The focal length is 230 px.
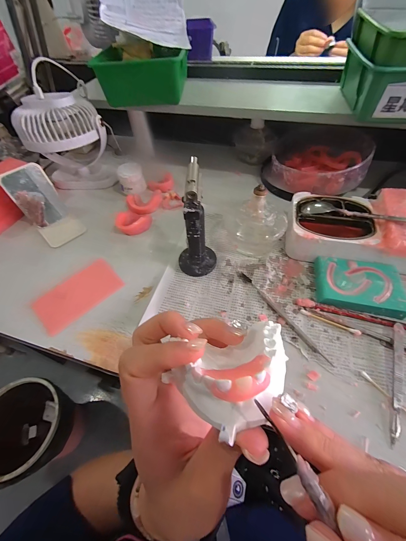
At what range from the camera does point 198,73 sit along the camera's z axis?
52.1 cm

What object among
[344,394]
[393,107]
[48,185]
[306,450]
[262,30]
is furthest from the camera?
[262,30]

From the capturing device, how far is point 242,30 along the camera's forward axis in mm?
1042

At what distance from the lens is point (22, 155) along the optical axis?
1.770 feet

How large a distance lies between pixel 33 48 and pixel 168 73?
0.36m

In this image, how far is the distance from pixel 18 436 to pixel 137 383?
105.5 cm

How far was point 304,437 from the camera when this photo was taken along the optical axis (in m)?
0.11

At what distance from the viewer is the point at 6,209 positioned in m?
0.43

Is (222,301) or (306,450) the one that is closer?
(306,450)

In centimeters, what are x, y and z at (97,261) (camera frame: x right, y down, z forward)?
(-17.3, -1.5, 38.0)

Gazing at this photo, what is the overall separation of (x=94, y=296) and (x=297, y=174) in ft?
1.37

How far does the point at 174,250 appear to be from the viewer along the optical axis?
39.5 centimetres

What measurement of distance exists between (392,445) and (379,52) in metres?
0.46

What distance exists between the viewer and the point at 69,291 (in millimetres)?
352

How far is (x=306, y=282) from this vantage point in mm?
345

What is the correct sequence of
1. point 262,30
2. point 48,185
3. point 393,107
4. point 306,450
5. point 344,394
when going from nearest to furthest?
1. point 306,450
2. point 344,394
3. point 393,107
4. point 48,185
5. point 262,30

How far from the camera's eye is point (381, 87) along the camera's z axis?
0.31 meters

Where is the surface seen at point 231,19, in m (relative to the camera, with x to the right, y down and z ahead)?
(0.123, -1.093, 1.007)

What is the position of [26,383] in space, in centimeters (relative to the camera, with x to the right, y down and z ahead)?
(-61.0, 39.2, 80.3)

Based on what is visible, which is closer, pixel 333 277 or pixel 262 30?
pixel 333 277

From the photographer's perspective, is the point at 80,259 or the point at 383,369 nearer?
the point at 383,369

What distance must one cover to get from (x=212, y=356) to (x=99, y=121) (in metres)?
0.49

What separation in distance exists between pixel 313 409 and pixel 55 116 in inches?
22.70
